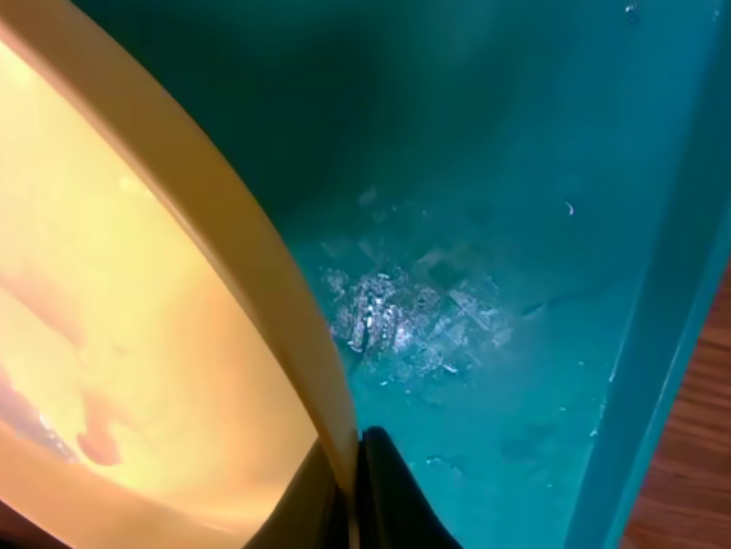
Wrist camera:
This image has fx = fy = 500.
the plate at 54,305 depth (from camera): 0.120 meters
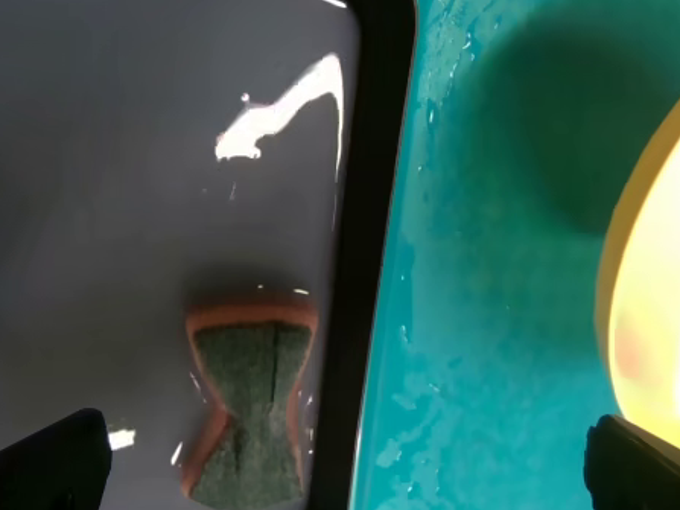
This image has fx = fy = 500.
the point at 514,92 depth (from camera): 0.221 meters
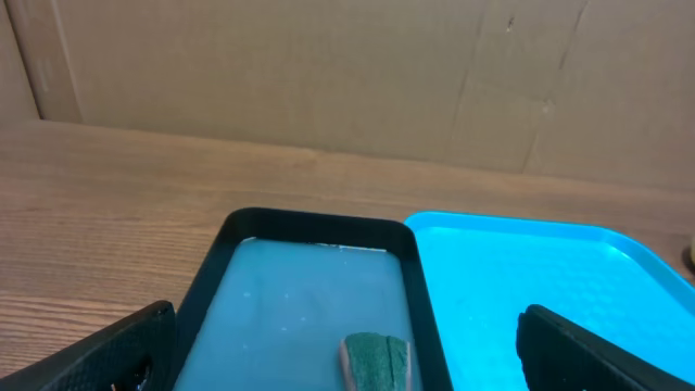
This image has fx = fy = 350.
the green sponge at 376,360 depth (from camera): 0.245 meters
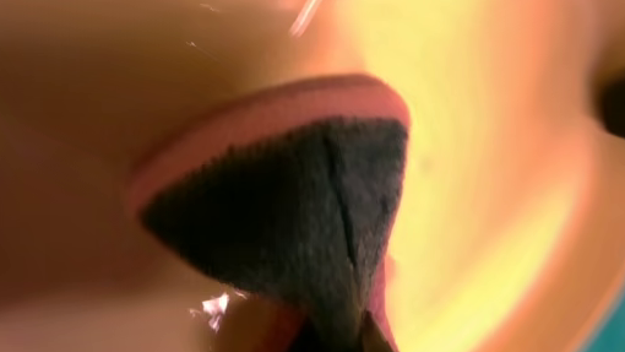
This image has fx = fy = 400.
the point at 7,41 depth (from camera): 0.074 meters
